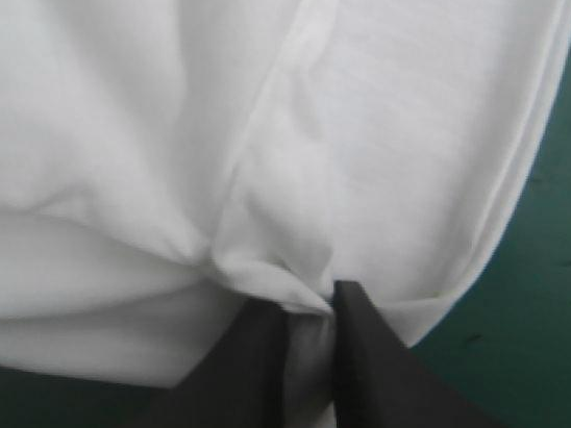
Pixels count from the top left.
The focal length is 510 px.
> Tell me the distance between the camera and the spot at x=407, y=7.
The camera sees the spot at x=407, y=7 at a depth of 10.8cm.
> Please tell me the depth of the spot at x=569, y=278 as seen from the camera.
The distance between the lens and the spot at x=569, y=278 is 11.4cm.
> what depth is the spot at x=402, y=30 at
The estimated depth of the spot at x=402, y=30 from the camera is 10.9cm.
> Is the spot at x=314, y=72 more distant from the camera than 5cm?
Yes
